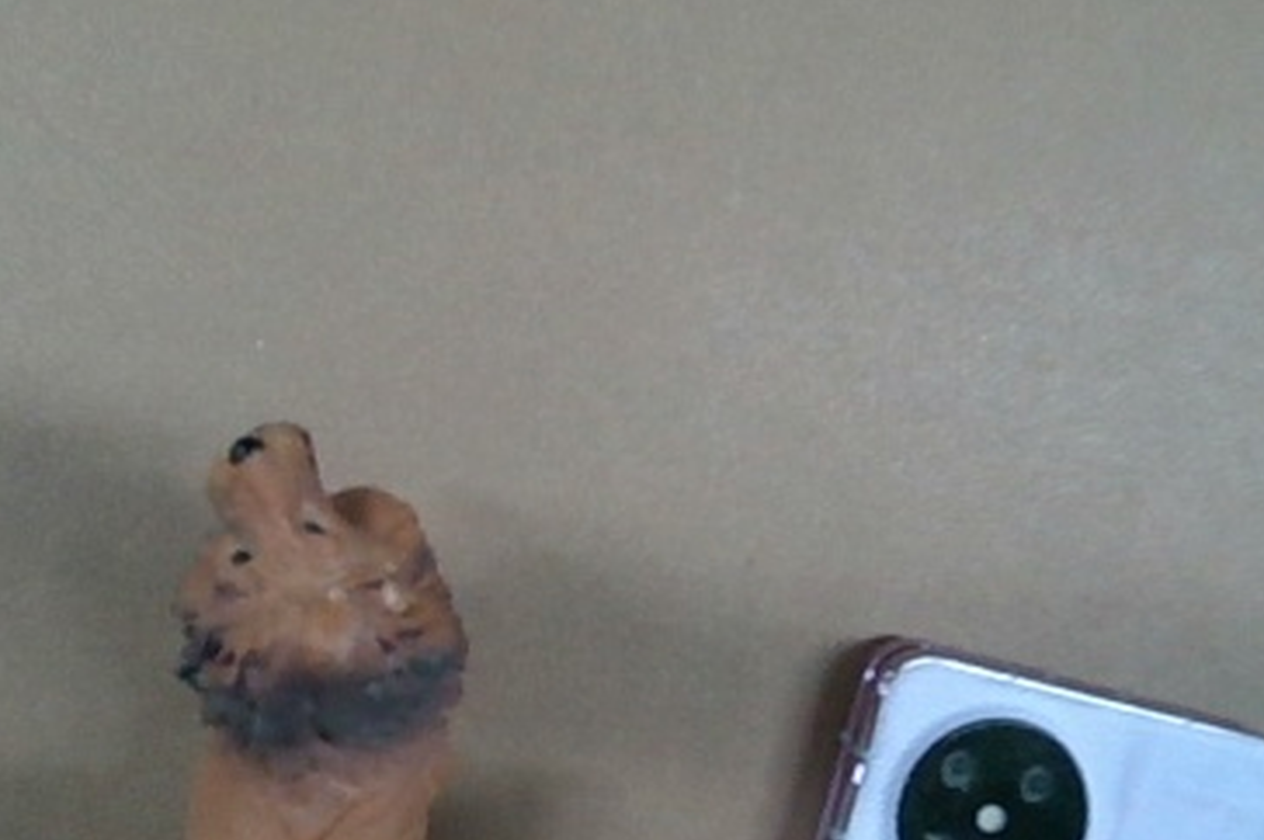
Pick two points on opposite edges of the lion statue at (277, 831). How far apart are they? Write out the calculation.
True size: about 2.9 cm
Edge pixels: (189, 831), (428, 831)
Size in pixels = 428 - 189 = 239 px
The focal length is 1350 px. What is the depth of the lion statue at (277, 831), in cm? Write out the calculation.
Distance = focal length * true size / size in pixels = 1350 * 2.9 / 239 = 16.4 cm
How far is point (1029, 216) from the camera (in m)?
0.216
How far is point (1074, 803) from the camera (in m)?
0.208
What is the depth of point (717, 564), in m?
0.213
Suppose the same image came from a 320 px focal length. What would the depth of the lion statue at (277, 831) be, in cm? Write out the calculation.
Distance = focal length * true size / size in pixels = 320 * 2.9 / 239 = 3.9 cm
